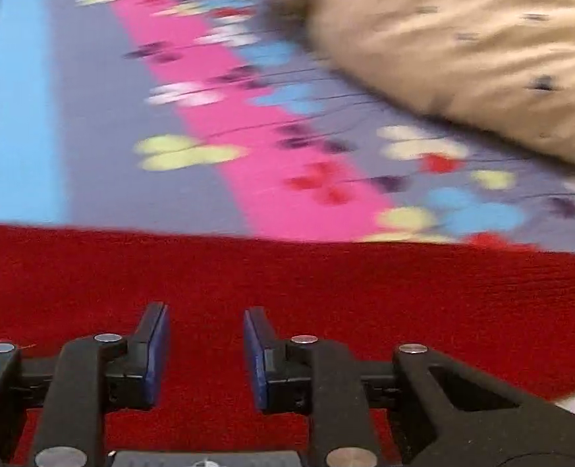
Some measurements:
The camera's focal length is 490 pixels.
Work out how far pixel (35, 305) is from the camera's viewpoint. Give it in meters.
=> Estimated at 0.236 m.
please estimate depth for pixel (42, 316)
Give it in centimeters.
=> Maybe 23.2 cm.
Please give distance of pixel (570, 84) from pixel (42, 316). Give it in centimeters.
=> Around 45.0 cm.
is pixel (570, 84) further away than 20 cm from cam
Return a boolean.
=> True
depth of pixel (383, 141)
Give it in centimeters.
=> Pixel (383, 141) sits about 45.1 cm away.
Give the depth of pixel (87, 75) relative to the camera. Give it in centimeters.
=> The camera is 50.7 cm from pixel (87, 75).
